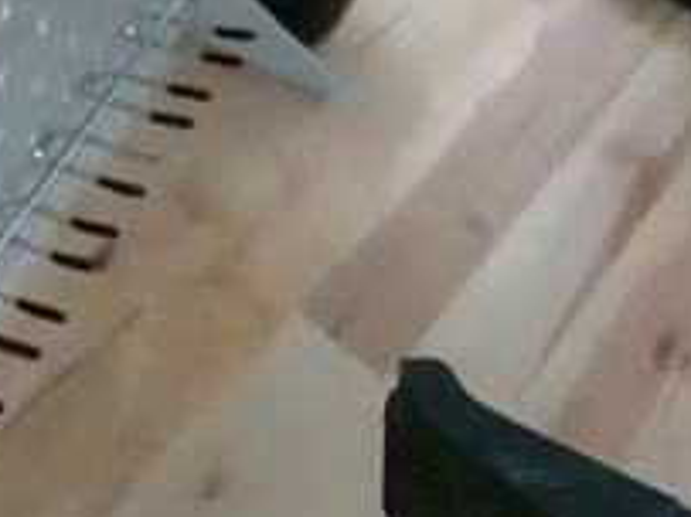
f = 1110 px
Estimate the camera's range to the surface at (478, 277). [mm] 502 mm
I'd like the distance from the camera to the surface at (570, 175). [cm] 55.9 cm
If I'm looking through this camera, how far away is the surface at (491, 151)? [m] 0.550 m
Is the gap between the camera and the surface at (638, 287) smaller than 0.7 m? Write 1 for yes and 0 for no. 1
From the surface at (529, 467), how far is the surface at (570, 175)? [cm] 48.1 cm
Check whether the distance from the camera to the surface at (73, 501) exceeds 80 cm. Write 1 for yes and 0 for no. 0
